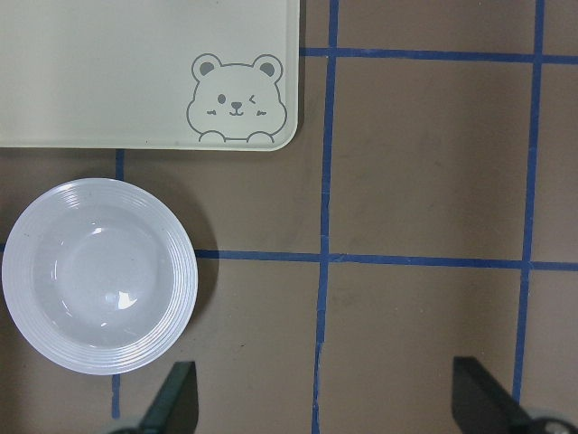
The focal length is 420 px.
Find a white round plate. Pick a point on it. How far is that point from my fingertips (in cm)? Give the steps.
Where the fingertips would meet: pixel (322, 369), depth ~ 16.0 cm
White round plate: pixel (27, 272), depth ~ 47.8 cm
Forward = object depth - fingertip depth = 47.8 - 16.0 = 31.8 cm
Right of the fingertips ~ -31.2 cm
Down from the fingertips ~ 0.4 cm
Total distance = sqrt(forward**2 + right**2 + down**2) = sqrt(31.8**2 + (-31.2)**2 + 0.4**2) = 44.6 cm
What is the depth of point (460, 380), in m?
0.140
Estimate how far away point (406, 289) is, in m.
0.501
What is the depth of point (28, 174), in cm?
50.0
